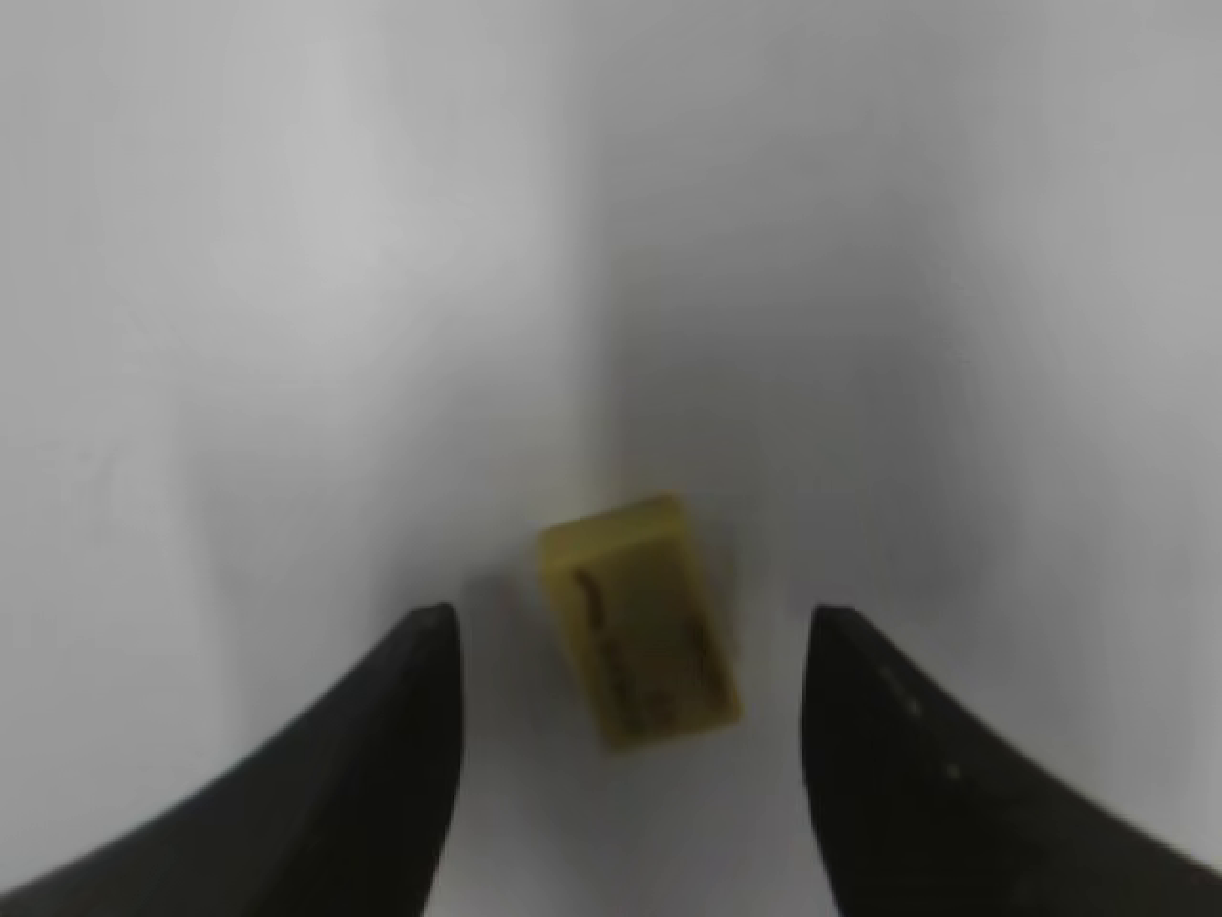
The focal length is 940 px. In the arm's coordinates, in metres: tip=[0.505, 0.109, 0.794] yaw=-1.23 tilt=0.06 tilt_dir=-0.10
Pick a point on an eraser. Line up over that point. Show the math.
Eraser: at (638, 623)
Where the gripper would land: (629, 659)
Gap right in the image ≈ 0.002 m
Gap up in the image ≈ 0.005 m
Image right, in the arm's axes = (cos(yaw), sin(yaw)) = (cos(-1.23), sin(-1.23)) = (0.334, -0.942)
Image up, in the arm's axes = (-sin(yaw), cos(yaw)) = (0.942, 0.334)
Move = gap right · image right + gap up · image up = 0.002 · (0.334, -0.942) + 0.005 · (0.942, 0.334) = (0.005, 0.000) m
New position = tip + move = (0.505, 0.109) + (0.005, 0.000) = (0.510, 0.109) m
Length of the move = √(0.005² + 0.000²) = 0.005 m
Already lined up (within 0.02 m)? 0.005 < 0.02, so yes
